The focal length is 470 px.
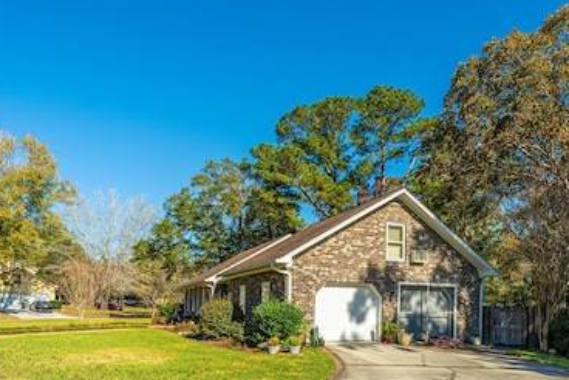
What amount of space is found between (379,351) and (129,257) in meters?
30.2

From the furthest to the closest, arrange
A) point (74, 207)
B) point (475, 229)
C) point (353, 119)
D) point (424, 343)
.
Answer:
point (74, 207) → point (353, 119) → point (475, 229) → point (424, 343)

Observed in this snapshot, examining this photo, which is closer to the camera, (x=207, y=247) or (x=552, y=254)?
(x=552, y=254)

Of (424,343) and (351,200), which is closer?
(424,343)

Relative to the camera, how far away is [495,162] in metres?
21.5

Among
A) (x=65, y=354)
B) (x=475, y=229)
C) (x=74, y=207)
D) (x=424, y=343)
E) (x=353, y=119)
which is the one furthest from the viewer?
(x=74, y=207)

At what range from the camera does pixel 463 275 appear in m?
17.9

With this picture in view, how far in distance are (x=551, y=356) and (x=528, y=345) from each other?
2.72 meters

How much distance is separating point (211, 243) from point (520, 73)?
24.8 metres

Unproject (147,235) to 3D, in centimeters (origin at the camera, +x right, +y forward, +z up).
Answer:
(-1175, 3957, -402)

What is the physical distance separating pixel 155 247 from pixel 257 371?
28863mm

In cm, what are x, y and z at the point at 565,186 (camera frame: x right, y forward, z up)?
(1016, 1717, 7)

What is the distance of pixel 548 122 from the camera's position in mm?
18359

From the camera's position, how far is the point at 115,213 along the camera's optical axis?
40.5 metres

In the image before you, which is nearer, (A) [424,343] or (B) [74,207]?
(A) [424,343]

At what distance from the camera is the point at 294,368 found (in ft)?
35.6

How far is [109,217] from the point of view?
1587 inches

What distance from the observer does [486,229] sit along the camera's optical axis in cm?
2756

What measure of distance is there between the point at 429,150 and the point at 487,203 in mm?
4579

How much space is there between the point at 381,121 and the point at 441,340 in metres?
19.4

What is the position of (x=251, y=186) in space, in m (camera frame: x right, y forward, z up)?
(-2.63, 36.82, 0.17)

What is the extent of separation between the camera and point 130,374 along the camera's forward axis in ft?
32.4

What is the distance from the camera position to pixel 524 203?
18.3 m
